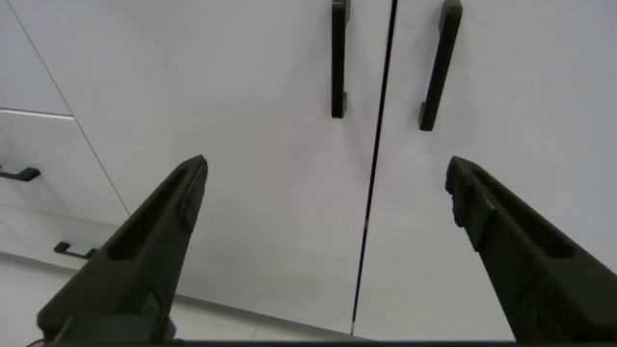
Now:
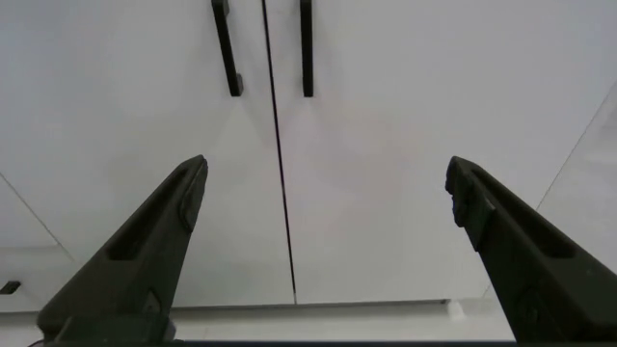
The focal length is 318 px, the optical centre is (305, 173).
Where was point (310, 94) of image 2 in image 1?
[429, 129]
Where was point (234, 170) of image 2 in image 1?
[317, 191]
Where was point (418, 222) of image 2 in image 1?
hidden
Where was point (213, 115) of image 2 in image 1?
[306, 132]
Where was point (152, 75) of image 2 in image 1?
[250, 82]
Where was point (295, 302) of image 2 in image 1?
[351, 332]
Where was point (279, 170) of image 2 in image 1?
[366, 200]
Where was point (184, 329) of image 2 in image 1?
[234, 327]
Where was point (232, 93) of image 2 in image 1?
[334, 114]
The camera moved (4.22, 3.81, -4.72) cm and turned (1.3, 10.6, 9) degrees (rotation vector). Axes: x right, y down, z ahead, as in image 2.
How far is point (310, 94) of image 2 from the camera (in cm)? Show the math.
Same point in image 1: (429, 129)
Lens distortion: small
Corrected for the turn = (429, 129) rotated by (-1.3, -10.6, -9) degrees = (358, 125)
Shift in x = 358 − 310 = 48 px
Pixels from centre = 358 − 305 = 53 px
Depth = (focal length × move right − pixels from centre × move ahead) ÷ shift = (318 × 4.22 − 53 × (-4.72)) ÷ 48 = (1341.96 − (-250.16)) ÷ 48 = 1592.12 ÷ 48 = 33.2 cm
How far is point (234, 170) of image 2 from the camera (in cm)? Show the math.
Same point in image 1: (317, 191)
Lens distortion: small
Corrected for the turn = (317, 191) rotated by (-1.3, -10.6, -9) degrees = (261, 201)
Shift in y = 201 − 170 = 31 px
Pixels from centre = 201 − 173 = 28 px
Depth = (focal length × move down − pixels from centre × move ahead) ÷ shift = (318 × 3.81 − 28 × (-4.72)) ÷ 31 = (1211.58 − (-132.16)) ÷ 31 = 1343.74 ÷ 31 = 43.3 cm
